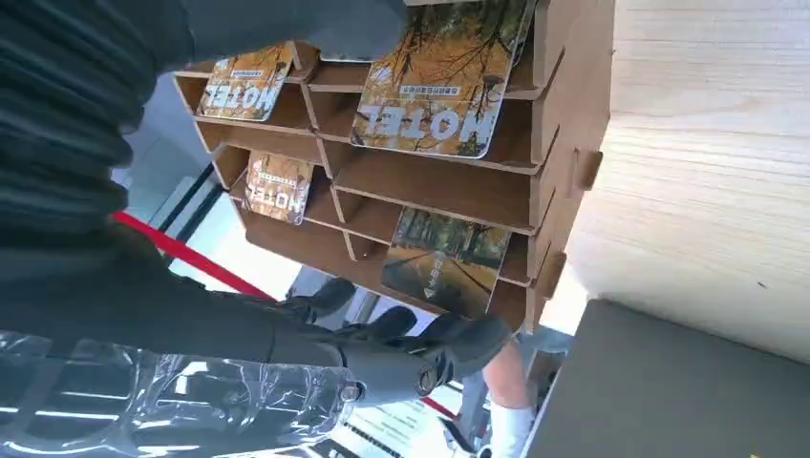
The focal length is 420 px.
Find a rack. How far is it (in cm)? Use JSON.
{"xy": [516, 190], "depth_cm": 15.5}
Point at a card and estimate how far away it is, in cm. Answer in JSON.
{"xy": [434, 90], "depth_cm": 13.1}
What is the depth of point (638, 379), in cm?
35.4
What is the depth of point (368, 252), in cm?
22.2
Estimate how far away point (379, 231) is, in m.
0.20
